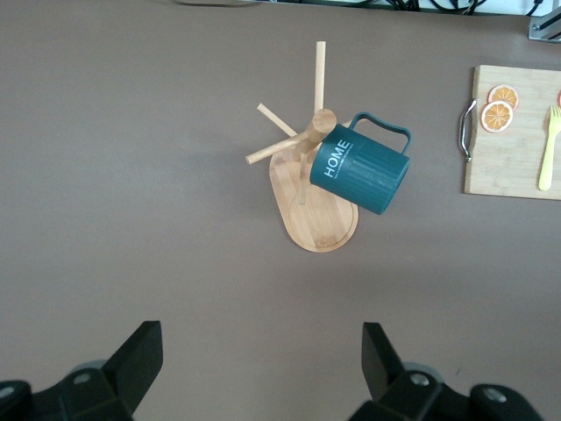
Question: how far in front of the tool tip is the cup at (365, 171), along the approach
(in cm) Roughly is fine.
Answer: The gripper's remaining advance to be level with the cup at (365, 171) is 22 cm.

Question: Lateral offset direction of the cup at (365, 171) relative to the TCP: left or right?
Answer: For alignment with the cup at (365, 171), the direction of travel is right.

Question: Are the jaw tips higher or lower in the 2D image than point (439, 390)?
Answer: The jaw tips are higher in the 2D image.

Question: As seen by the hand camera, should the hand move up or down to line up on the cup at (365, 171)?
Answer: To aim directly at the cup at (365, 171), the end effector must shift, in its own camera frame, up.

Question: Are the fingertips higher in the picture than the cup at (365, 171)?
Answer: No.

